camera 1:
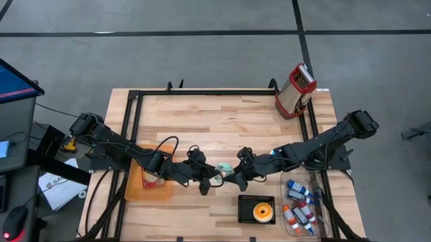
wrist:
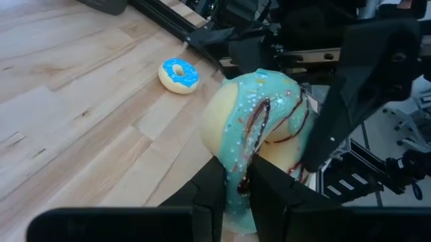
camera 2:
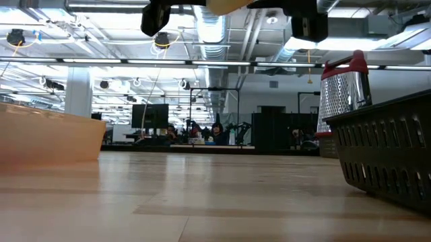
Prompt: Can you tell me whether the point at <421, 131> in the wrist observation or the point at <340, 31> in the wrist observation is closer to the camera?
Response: the point at <340, 31> in the wrist observation

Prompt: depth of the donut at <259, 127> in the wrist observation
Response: 9.5 centimetres

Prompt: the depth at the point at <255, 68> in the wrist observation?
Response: 15.2 centimetres

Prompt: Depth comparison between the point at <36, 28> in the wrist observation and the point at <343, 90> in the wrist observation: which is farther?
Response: the point at <36, 28> in the wrist observation

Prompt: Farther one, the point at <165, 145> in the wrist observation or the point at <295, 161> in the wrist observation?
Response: the point at <165, 145> in the wrist observation

